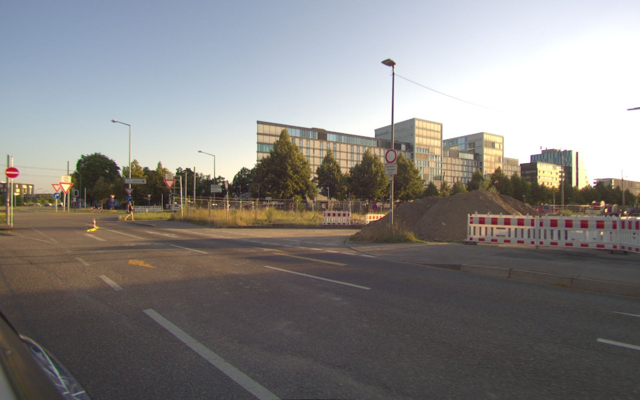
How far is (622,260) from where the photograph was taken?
794cm

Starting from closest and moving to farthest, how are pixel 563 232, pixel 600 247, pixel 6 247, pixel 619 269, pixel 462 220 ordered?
pixel 619 269 < pixel 600 247 < pixel 6 247 < pixel 462 220 < pixel 563 232

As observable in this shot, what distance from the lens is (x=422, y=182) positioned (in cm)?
7564

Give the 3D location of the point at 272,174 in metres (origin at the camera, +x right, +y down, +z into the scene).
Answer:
(-7.54, -4.20, 59.36)

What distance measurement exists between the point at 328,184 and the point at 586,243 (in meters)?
53.9

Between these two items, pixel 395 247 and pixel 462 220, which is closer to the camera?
pixel 395 247

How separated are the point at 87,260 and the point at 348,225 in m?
18.5

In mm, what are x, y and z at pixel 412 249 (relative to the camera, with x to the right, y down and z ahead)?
(3166, 1590, 10814)

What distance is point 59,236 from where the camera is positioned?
15.8 metres

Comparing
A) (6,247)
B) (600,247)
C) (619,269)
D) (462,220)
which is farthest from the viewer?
(462,220)

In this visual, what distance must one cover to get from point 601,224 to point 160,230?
2134cm

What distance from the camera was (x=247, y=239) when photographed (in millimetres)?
15095

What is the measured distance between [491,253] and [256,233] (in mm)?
13425

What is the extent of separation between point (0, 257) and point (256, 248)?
6946mm

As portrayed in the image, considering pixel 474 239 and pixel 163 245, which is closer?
pixel 163 245

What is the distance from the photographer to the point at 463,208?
51.0 ft

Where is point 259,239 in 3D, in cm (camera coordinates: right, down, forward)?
(-259, 183, 1560)

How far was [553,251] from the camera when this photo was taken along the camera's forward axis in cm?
1005

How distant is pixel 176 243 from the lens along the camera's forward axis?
503 inches

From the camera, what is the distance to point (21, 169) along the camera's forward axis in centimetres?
1811

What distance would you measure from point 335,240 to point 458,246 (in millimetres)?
5785

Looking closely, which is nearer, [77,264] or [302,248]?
[77,264]

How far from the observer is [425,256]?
30.6 feet
